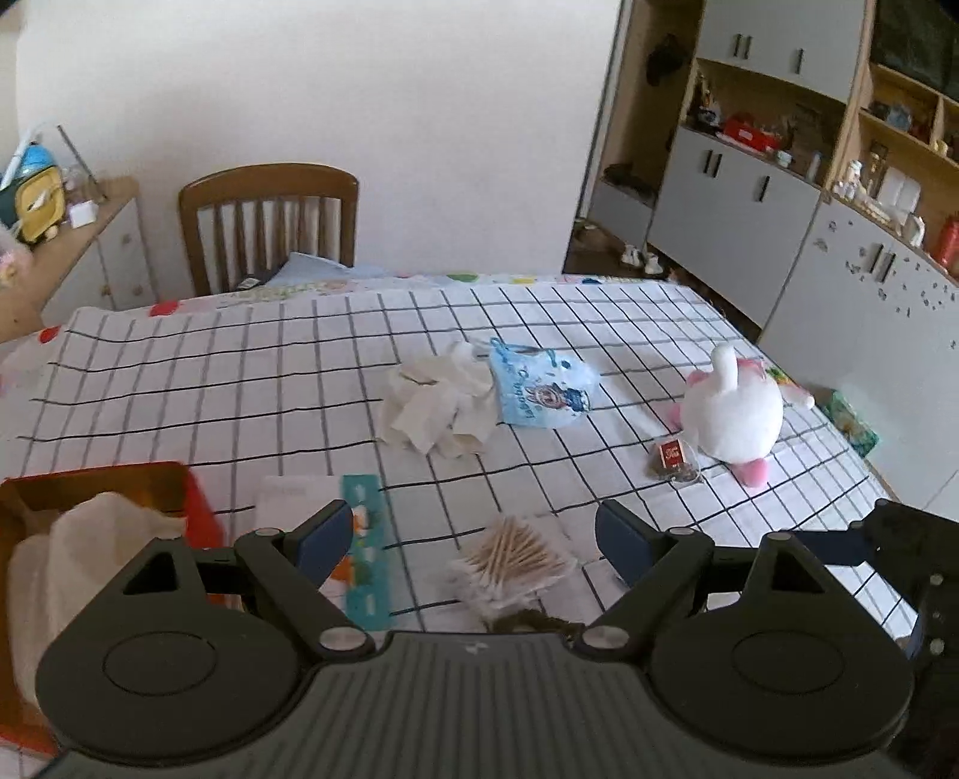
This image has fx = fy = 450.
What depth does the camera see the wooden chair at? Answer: 96.7 centimetres
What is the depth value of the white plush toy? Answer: 33.6 centimetres
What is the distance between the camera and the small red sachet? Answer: 34.0 centimetres
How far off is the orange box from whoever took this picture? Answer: 21.1 centimetres
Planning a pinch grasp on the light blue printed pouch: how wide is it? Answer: 9.4 centimetres
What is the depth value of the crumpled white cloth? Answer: 35.8 centimetres
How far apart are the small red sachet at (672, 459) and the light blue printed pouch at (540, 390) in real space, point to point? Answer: 13.4 centimetres
